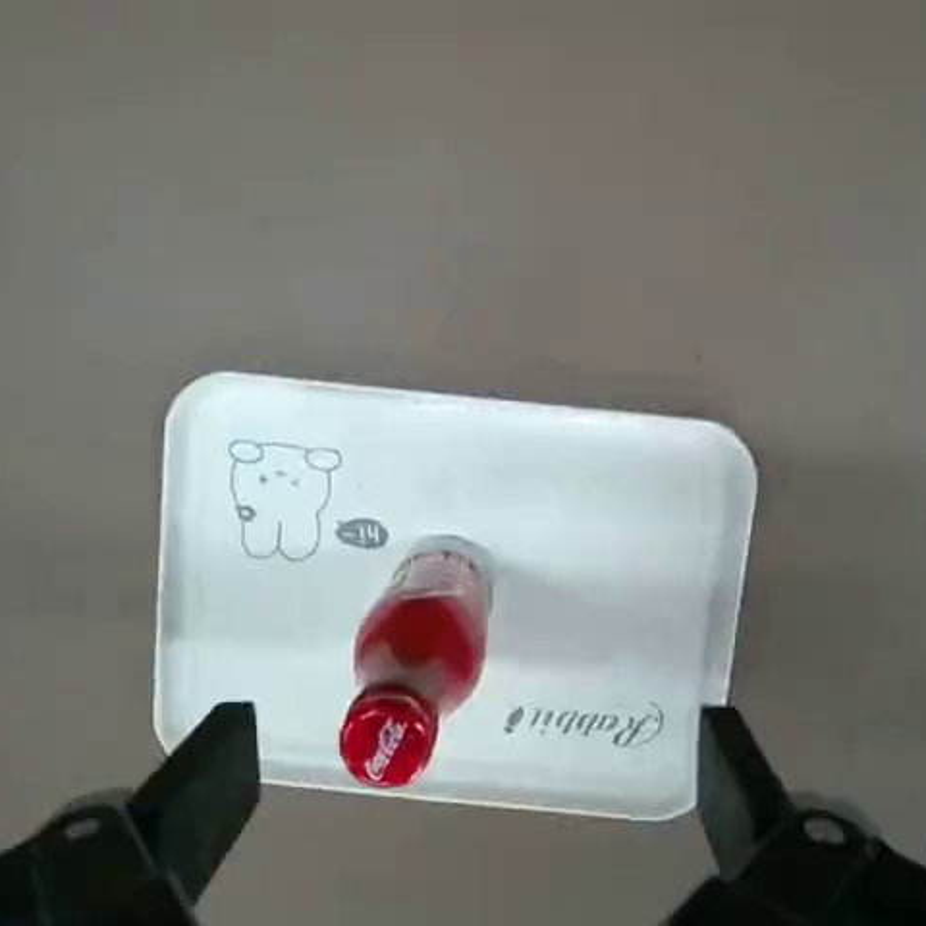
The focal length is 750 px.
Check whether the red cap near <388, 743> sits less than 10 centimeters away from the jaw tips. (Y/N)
Y.
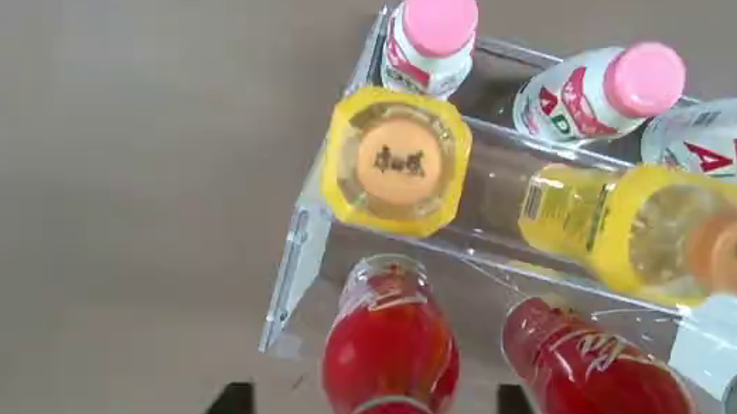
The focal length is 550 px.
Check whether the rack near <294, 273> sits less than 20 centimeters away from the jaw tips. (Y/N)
Y.
